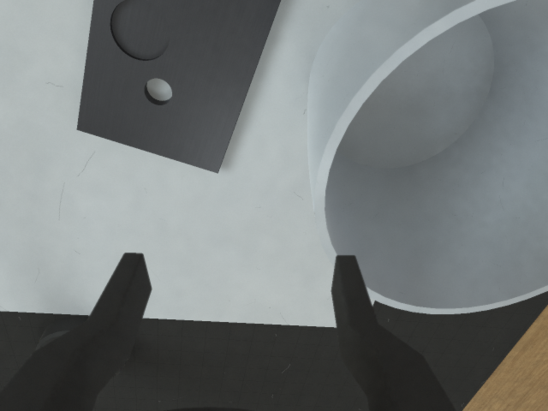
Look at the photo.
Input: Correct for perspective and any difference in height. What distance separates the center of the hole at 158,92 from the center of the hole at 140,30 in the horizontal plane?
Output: 4.0 cm
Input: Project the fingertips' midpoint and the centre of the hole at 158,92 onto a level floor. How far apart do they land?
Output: 6.0 cm
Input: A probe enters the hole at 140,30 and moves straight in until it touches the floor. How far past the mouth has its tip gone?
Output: 0.4 cm
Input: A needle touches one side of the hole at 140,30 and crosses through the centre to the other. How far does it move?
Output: 3.7 cm
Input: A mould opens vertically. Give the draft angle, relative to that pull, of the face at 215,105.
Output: 90 degrees
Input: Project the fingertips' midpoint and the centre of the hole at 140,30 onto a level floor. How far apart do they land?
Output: 7.6 cm
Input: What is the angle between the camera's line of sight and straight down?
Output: 35 degrees
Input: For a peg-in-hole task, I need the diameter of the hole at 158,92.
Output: 1.9 cm
